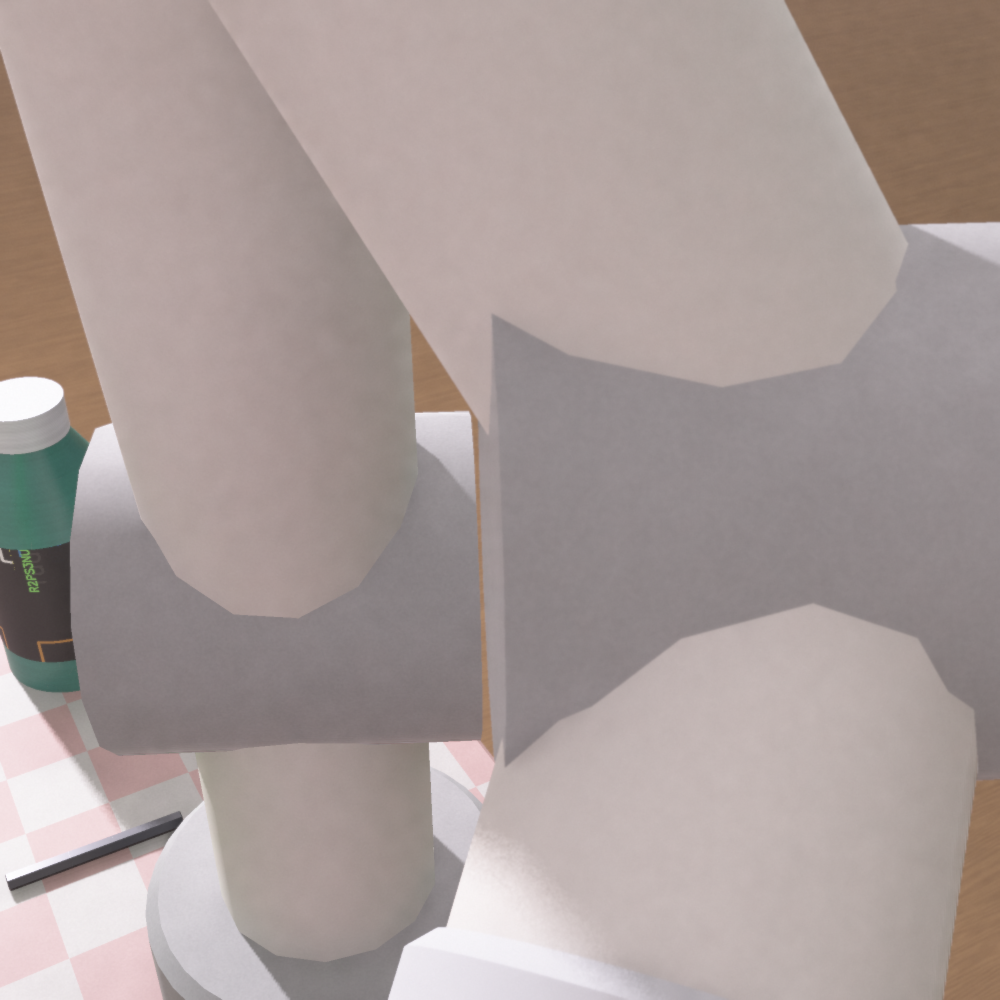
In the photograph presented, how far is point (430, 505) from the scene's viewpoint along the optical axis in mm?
284

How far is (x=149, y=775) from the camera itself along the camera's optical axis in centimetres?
45.6

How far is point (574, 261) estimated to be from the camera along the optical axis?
14.9 cm

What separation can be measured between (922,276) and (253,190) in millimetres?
99

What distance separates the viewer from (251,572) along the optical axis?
0.27m

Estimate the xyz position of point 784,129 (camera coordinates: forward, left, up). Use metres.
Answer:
(0.151, -0.033, 0.043)

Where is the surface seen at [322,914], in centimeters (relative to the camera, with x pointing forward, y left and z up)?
(34.1, 4.6, -10.8)

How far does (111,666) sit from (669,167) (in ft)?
0.60

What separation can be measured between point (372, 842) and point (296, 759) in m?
0.04

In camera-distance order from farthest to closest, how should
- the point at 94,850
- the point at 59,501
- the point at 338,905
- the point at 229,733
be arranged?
the point at 59,501, the point at 94,850, the point at 338,905, the point at 229,733

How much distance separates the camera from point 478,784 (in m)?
0.45

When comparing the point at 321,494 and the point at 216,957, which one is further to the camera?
the point at 216,957

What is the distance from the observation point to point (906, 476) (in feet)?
0.49

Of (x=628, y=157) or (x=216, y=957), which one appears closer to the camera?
(x=628, y=157)

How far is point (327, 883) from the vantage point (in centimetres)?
33.5

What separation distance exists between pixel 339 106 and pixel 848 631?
8.4 cm

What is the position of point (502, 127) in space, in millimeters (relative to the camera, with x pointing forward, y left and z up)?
(144, 0, 41)

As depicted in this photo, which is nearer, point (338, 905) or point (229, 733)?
point (229, 733)

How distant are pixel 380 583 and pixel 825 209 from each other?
150 mm

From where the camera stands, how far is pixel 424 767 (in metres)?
0.34

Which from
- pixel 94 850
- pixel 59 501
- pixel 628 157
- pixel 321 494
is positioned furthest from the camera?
pixel 59 501

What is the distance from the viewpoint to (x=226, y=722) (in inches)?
11.48

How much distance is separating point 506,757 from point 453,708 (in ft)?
0.43
